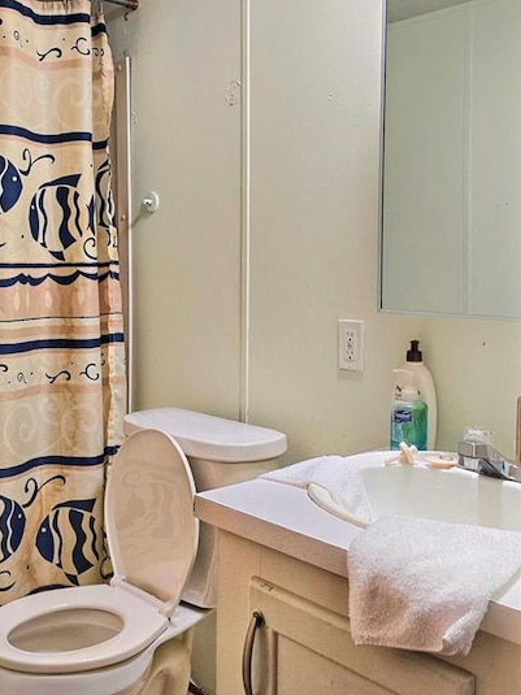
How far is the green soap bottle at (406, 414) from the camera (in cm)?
150.7
